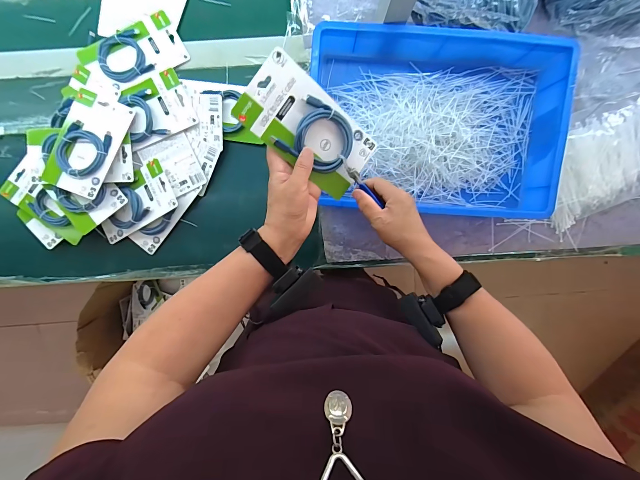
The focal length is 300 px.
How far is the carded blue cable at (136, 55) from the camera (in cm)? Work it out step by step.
Endpoints: (69, 86), (176, 30)
Real size ≈ 22.2 cm
Size in pixels = √((176 - 69)² + (86 - 30)²) = 121 px
Depth = focal length · real size / size in pixels = 300 · 22.2 / 121 = 55.0 cm
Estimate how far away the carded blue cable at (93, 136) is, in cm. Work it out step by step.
Endpoints: (113, 86), (68, 191)
Real size ≈ 20.3 cm
Size in pixels = √((113 - 68)² + (191 - 86)²) = 114 px
Depth = focal length · real size / size in pixels = 300 · 20.3 / 114 = 53.4 cm
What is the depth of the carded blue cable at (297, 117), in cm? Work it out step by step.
Endpoints: (249, 82), (383, 204)
Real size ≈ 23.3 cm
Size in pixels = √((383 - 249)² + (204 - 82)²) = 181 px
Depth = focal length · real size / size in pixels = 300 · 23.3 / 181 = 38.6 cm
